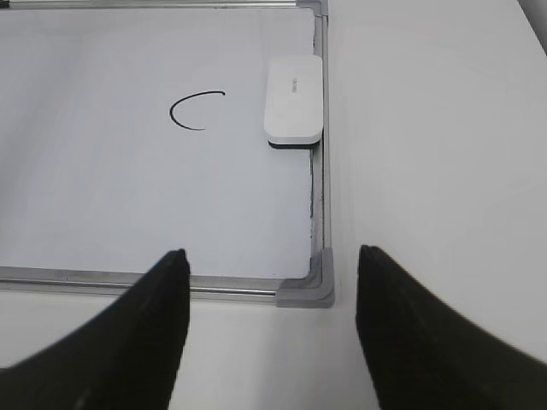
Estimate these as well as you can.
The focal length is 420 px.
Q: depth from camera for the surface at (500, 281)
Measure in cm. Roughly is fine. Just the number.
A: 35
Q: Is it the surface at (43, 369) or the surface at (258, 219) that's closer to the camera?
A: surface at (43, 369)
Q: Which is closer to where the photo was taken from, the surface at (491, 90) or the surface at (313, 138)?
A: surface at (313, 138)
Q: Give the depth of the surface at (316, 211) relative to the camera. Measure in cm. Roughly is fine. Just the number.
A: 38
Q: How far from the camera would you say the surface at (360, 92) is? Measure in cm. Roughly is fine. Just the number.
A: 50
